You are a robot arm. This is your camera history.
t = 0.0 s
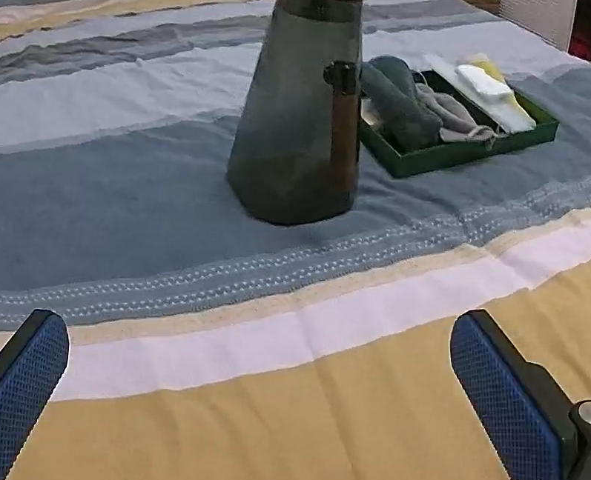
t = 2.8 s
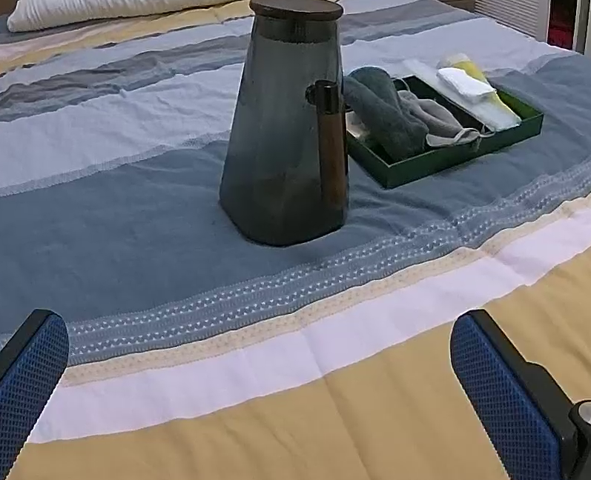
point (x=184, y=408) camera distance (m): 0.320
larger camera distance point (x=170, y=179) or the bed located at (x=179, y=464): point (x=170, y=179)
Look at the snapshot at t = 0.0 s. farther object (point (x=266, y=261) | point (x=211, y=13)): point (x=211, y=13)
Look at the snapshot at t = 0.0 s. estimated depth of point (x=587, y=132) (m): 0.597
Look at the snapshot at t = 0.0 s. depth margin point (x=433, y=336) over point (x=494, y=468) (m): 0.085
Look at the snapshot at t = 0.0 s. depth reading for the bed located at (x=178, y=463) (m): 0.269
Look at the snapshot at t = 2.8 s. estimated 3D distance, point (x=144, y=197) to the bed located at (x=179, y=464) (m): 0.334
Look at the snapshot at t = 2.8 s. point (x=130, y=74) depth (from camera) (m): 0.875
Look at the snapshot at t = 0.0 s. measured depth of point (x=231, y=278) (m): 0.392
